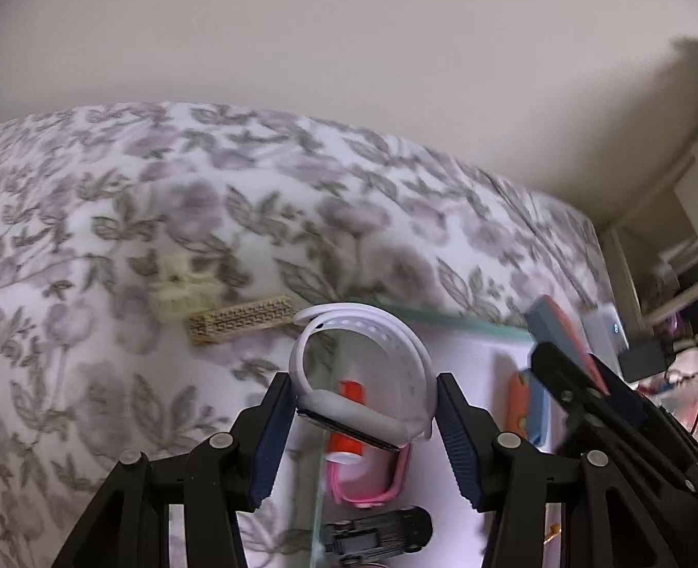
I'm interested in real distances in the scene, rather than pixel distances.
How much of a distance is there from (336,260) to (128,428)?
222 mm

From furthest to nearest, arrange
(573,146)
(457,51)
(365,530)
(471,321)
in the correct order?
(573,146), (457,51), (471,321), (365,530)

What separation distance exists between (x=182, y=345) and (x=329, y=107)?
0.332 m

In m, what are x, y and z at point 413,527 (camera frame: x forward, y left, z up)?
(0.162, -0.041, -0.161)

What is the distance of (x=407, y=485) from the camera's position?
0.645 ft

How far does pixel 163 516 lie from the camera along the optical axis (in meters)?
0.055

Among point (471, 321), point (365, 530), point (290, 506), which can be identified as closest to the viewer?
point (365, 530)

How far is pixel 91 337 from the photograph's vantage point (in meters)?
0.198

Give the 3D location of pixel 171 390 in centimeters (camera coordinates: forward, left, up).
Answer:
(19.8, 13.2, -7.6)

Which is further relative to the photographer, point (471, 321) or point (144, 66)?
point (144, 66)

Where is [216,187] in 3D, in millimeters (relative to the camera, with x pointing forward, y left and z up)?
(288, 133, 97)

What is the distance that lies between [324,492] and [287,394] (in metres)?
0.130

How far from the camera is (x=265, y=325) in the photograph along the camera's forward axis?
22.5cm

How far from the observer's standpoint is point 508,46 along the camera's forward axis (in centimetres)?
26.6

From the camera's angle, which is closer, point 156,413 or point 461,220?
point 156,413

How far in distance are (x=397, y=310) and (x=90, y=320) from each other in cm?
26.1

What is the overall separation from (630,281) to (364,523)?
1.749 feet

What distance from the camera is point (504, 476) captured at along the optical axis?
0.060 metres

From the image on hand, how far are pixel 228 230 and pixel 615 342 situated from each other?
1.443 ft

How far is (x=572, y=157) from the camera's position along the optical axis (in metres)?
0.372

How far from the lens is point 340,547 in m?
0.147

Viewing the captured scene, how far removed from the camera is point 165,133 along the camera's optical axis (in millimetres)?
317

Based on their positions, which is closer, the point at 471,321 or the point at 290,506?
the point at 290,506
